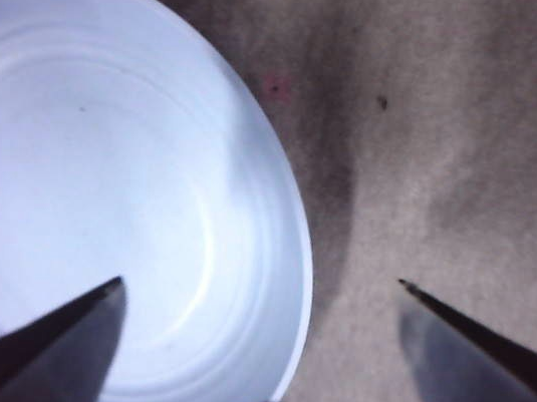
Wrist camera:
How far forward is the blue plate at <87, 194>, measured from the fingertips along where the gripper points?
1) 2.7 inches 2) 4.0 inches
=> 1)
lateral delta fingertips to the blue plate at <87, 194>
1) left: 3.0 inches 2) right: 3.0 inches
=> 1)
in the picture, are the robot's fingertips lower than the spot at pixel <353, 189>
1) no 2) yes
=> 2)
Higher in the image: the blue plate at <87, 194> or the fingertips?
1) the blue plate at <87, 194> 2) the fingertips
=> 1)
